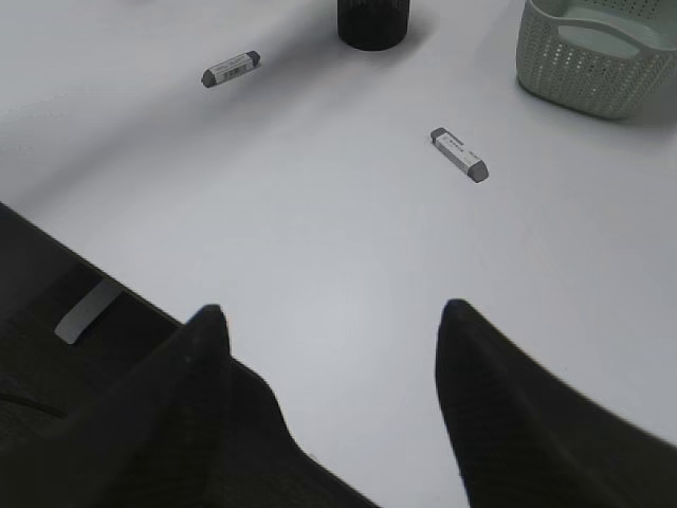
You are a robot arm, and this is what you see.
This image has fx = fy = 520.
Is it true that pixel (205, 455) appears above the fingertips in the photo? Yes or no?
No.
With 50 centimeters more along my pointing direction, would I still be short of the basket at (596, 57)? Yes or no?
No.
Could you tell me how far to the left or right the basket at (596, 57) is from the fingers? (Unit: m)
Right by 0.227 meters.
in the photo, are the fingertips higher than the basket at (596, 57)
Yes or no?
No.
